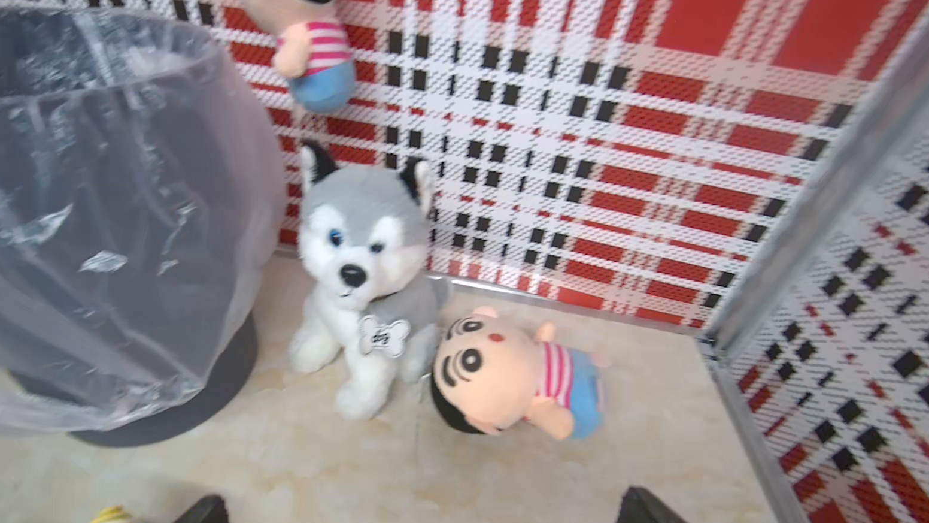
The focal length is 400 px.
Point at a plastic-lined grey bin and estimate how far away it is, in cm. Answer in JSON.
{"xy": [63, 170], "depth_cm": 19.5}
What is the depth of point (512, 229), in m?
0.593
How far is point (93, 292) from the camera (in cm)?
22.3
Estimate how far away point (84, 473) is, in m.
0.349
